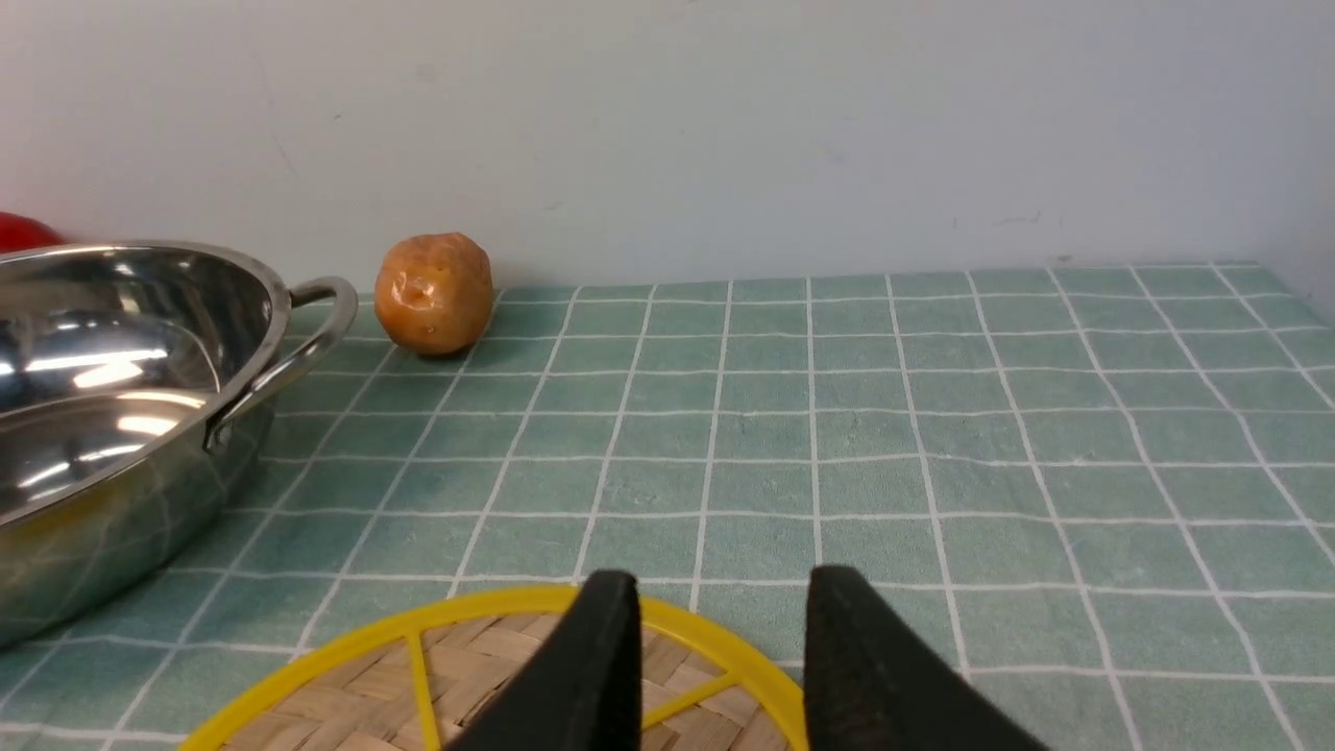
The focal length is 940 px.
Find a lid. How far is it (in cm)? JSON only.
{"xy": [417, 678], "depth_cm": 29.4}
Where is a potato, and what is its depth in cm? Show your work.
Location: (435, 292)
Opposite edges: (373, 294), (494, 294)
Size in pixels = 494 - 373 = 121 px
True size: about 6.1 cm
Depth = focal length * true size / size in pixels = 940 * 6.1 / 121 = 47.4 cm
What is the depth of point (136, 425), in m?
0.47
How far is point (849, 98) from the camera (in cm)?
48.2
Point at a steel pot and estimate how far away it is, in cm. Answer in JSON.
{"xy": [126, 417], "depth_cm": 46.7}
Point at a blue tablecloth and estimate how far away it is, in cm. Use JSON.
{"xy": [939, 438], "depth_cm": 40.2}
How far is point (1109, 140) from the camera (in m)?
0.48
